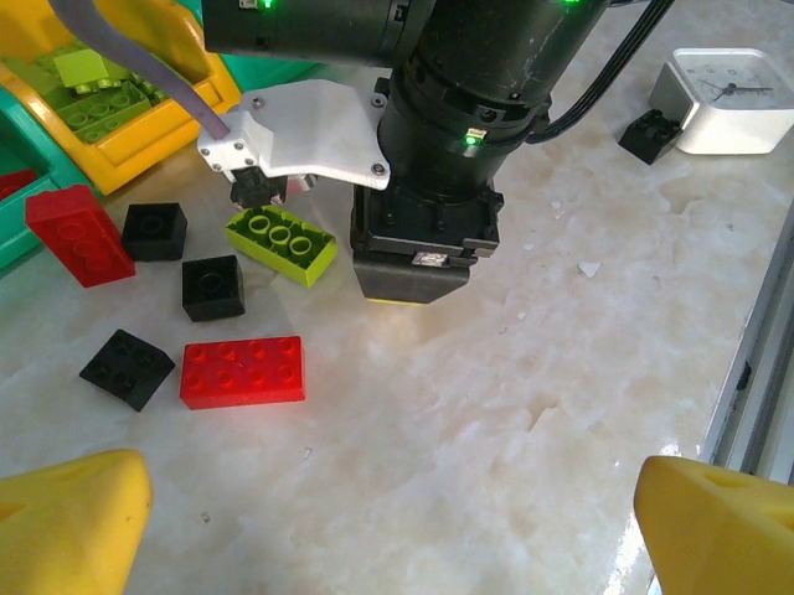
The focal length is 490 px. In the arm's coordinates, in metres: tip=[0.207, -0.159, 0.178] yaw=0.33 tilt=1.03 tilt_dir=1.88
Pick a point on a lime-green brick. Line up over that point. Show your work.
Lime-green brick: pixel (268, 234)
Going straight down, the gripper lands at: (375, 560)
Error right in the image ≈ -0.073 m
Error up in the image ≈ 0.181 m
Image right, in the arm's axes = (cos(yaw), sin(yaw)) = (cos(0.33), sin(0.33)) = (0.946, 0.324)
Image up, in the arm's axes = (-sin(yaw), cos(yaw)) = (-0.324, 0.946)
Move = error right · image right + error up · image up = -0.073 · (0.946, 0.324) + 0.181 · (-0.324, 0.946) = (-0.128, 0.148) m
New position = tip + move = (0.207, -0.159) + (-0.128, 0.148) = (0.079, -0.011) m
Distance to move = √((-0.128)² + 0.148²) = 0.196 m
Lined up before the move (within 0.02 m)? 0.196 ≥ 0.02, so no
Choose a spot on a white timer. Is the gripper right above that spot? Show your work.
White timer: pixel (728, 96)
Going straight down, the gripper lands at: (375, 560)
Error right in the image ≈ 0.267 m
Error up in the image ≈ 0.321 m
Image right, in the arm's axes = (cos(yaw), sin(yaw)) = (cos(0.33), sin(0.33)) = (0.946, 0.324)
Image up, in the arm's axes = (-sin(yaw), cos(yaw)) = (-0.324, 0.946)
Move = error right · image right + error up · image up = 0.267 · (0.946, 0.324) + 0.321 · (-0.324, 0.946) = (0.149, 0.390) m
New position = tip + move = (0.207, -0.159) + (0.149, 0.390) = (0.356, 0.231) m
Distance to move = √(0.149² + 0.390²) = 0.417 m
Lined up (within 0.02 m)? 0.417 ≥ 0.02, so no
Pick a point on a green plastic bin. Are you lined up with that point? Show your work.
Green plastic bin: pixel (29, 148)
Going straight down, the gripper lands at: (375, 560)
Error right in the image ≈ -0.218 m
Error up in the image ≈ 0.213 m
Image right, in the arm's axes = (cos(yaw), sin(yaw)) = (cos(0.33), sin(0.33)) = (0.946, 0.324)
Image up, in the arm's axes = (-sin(yaw), cos(yaw)) = (-0.324, 0.946)
Move = error right · image right + error up · image up = -0.218 · (0.946, 0.324) + 0.213 · (-0.324, 0.946) = (-0.275, 0.131) m
New position = tip + move = (0.207, -0.159) + (-0.275, 0.131) = (-0.068, -0.028) m
Distance to move = √((-0.275)² + 0.131²) = 0.305 m
Lined up (within 0.02 m)? 0.305 ≥ 0.02, so no
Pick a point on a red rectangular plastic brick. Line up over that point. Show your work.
Red rectangular plastic brick: pixel (254, 371)
Going straight down, the gripper lands at: (375, 560)
Error right in the image ≈ -0.066 m
Error up in the image ≈ 0.086 m
Image right, in the arm's axes = (cos(yaw), sin(yaw)) = (cos(0.33), sin(0.33)) = (0.946, 0.324)
Image up, in the arm's axes = (-sin(yaw), cos(yaw)) = (-0.324, 0.946)
Move = error right · image right + error up · image up = -0.066 · (0.946, 0.324) + 0.086 · (-0.324, 0.946) = (-0.090, 0.060) m
New position = tip + move = (0.207, -0.159) + (-0.090, 0.060) = (0.117, -0.099) m
Distance to move = √((-0.090)² + 0.060²) = 0.108 m
Lined up before the move (within 0.02 m)? 0.108 ≥ 0.02, so no
